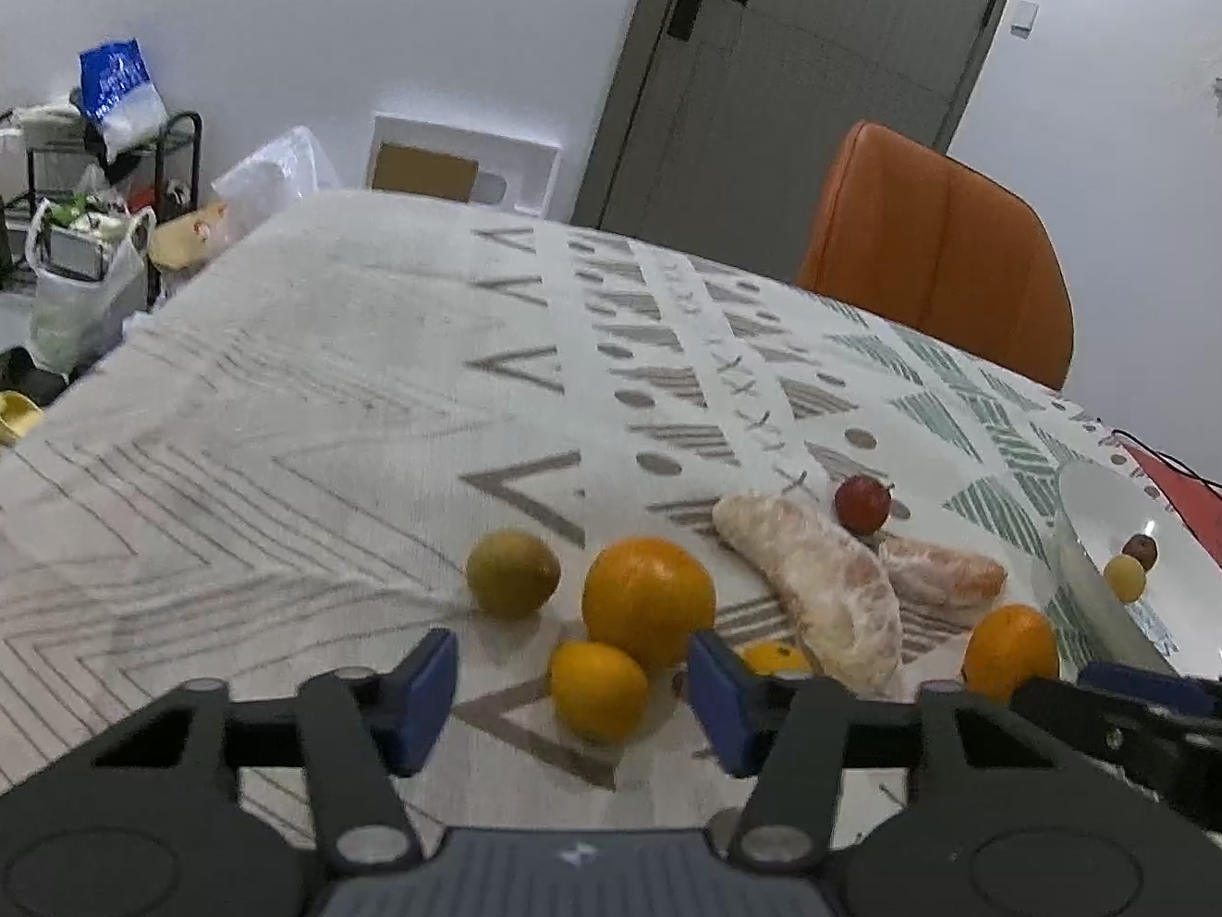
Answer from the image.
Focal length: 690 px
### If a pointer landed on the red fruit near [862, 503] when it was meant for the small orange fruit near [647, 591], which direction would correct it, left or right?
left

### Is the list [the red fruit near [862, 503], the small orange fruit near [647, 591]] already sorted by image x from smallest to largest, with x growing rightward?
no

